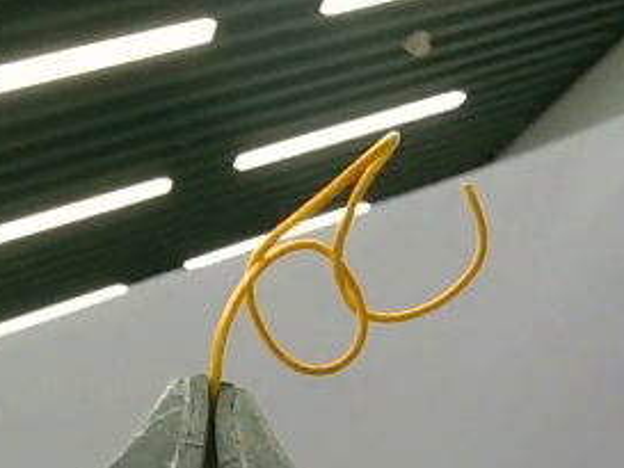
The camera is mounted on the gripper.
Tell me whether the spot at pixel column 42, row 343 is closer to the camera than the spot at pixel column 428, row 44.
yes
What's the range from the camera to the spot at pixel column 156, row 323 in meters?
0.82
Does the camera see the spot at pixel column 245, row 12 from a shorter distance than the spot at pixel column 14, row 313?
yes
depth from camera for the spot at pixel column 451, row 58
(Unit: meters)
4.06
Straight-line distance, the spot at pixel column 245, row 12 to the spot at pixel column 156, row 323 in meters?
2.35
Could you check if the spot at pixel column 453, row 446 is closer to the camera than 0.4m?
no
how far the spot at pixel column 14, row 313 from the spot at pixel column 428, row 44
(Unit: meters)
2.24
